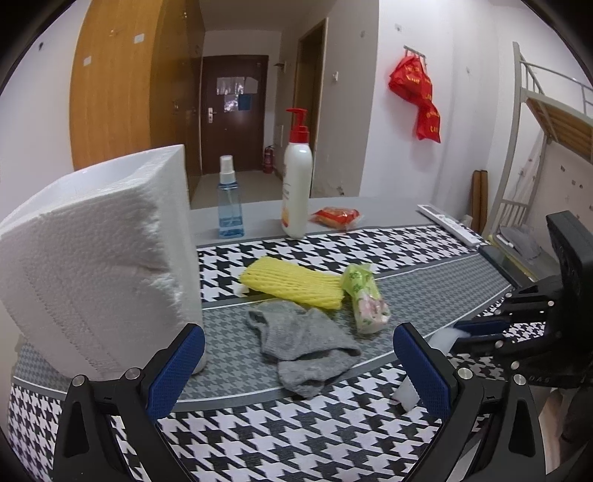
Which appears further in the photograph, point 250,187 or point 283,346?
point 250,187

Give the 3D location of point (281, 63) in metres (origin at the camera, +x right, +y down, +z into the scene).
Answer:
(-0.251, -2.828, 2.419)

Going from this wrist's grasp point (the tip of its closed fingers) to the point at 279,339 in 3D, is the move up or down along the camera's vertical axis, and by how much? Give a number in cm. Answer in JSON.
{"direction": "down", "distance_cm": 3.5}

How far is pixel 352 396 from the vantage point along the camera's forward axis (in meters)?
0.161

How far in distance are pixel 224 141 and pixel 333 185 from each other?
2444mm

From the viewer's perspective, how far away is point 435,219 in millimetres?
471

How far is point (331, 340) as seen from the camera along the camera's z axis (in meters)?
0.187

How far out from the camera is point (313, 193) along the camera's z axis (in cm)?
215.4

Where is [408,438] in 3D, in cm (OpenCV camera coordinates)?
(8.9, 14.5, 12.4)

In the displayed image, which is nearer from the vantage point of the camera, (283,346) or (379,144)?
(283,346)

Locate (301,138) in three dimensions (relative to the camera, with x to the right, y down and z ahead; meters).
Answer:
(0.004, -0.169, 0.293)

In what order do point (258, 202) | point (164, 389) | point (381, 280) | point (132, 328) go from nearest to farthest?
point (164, 389), point (132, 328), point (381, 280), point (258, 202)

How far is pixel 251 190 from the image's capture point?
2.790 meters

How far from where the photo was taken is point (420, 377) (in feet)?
0.249

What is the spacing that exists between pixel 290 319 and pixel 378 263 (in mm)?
177

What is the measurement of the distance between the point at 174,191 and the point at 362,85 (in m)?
1.515

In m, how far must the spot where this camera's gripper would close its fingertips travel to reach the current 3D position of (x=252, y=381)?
0.088

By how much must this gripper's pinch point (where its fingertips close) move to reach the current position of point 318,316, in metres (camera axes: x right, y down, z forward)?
(0.020, 0.022, 0.085)

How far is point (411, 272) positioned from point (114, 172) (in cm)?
40.7

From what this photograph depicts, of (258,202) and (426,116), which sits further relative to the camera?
(426,116)

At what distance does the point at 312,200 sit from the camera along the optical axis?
0.512 metres

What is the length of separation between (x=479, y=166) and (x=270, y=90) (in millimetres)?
3143

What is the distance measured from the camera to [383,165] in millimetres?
1344

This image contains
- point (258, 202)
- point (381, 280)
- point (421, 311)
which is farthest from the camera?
point (258, 202)

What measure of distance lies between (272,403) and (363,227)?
0.345m

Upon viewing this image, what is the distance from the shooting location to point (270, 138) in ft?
11.137

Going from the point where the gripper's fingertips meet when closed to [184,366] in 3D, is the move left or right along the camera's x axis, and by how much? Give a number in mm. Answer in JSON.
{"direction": "left", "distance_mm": 51}
